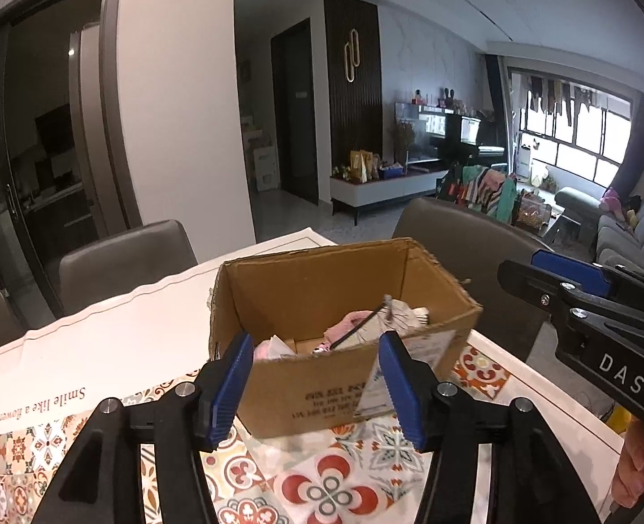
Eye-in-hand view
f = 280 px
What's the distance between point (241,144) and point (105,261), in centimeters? 97.4 cm
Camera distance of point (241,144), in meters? 1.260 m
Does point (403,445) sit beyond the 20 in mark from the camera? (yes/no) No
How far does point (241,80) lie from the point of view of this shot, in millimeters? 3213 mm
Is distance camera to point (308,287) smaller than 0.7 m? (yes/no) Yes
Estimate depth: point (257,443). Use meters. 0.251 m
